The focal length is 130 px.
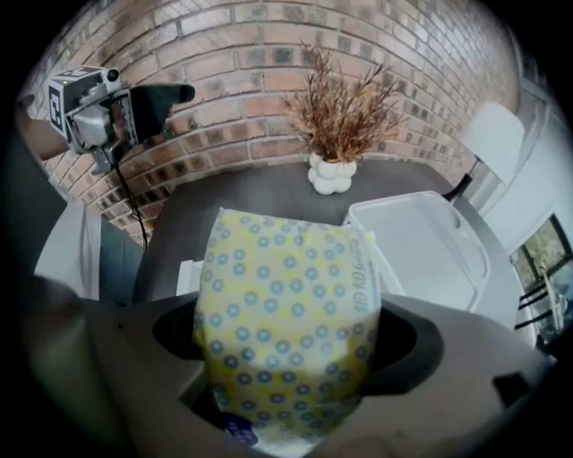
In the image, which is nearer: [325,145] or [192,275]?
[192,275]

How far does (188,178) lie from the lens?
37.1cm

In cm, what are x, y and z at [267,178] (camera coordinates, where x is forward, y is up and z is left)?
(36.1, 13.4, 5.7)

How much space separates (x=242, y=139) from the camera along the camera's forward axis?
33.4 centimetres

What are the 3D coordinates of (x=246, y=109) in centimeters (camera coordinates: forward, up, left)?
(27.3, 30.0, 10.5)

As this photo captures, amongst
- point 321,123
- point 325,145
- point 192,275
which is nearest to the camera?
point 192,275

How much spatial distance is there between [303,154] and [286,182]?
0.144m

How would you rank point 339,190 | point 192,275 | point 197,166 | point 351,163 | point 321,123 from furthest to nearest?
point 197,166, point 339,190, point 351,163, point 321,123, point 192,275

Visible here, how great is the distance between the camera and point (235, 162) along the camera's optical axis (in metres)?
0.378

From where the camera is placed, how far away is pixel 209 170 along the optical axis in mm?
374

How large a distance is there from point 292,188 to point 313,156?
0.303 ft

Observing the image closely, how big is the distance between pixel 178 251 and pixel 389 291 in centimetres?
33.5

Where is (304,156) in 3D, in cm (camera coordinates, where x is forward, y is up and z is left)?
(41.3, 23.2, -5.7)

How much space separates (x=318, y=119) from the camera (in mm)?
184

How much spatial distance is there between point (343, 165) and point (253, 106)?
27.2 centimetres

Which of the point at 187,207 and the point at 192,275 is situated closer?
the point at 192,275

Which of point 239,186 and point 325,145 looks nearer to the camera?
point 325,145

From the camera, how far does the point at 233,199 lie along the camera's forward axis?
30.9 centimetres

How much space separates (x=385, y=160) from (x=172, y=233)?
758 mm

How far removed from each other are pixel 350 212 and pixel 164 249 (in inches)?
13.78

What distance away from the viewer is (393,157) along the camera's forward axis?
0.467 meters

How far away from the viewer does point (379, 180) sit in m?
0.356

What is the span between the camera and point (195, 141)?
29.9 cm
